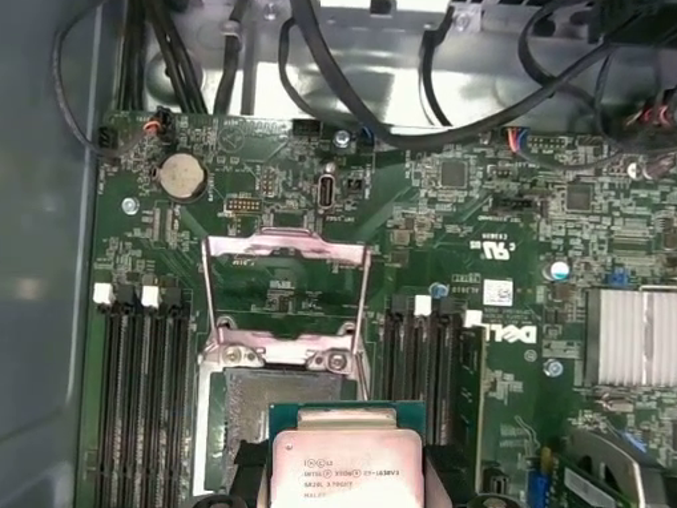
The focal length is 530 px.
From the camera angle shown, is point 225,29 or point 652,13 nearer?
point 652,13

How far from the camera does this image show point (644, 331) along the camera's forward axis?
9.12 inches

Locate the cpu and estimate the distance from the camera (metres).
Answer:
[346,486], 0.141 metres

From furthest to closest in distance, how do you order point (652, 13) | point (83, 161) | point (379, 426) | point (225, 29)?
1. point (225, 29)
2. point (83, 161)
3. point (652, 13)
4. point (379, 426)

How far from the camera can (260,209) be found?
240 millimetres

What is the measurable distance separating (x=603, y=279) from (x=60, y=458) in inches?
9.99

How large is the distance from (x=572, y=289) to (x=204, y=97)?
0.197m

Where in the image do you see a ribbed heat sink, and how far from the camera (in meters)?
(647, 335), 0.231 meters

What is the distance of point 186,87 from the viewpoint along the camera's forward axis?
0.830 feet

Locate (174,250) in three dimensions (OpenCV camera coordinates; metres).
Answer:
(-0.075, -0.001, 0.237)

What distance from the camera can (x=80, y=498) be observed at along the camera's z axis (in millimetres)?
228

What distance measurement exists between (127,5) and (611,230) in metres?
0.256

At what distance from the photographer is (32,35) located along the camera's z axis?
18.3 centimetres

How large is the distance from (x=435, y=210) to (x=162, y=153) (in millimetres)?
128

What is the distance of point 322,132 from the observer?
24.4cm

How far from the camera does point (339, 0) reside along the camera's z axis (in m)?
0.162

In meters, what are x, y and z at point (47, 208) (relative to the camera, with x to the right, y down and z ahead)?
(-0.114, -0.018, 0.200)

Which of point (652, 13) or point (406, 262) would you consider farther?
point (406, 262)

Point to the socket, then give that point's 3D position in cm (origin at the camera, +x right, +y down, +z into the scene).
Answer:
(249, 395), at (-4.0, 6.3, 23.1)

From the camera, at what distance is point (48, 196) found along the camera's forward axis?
200mm
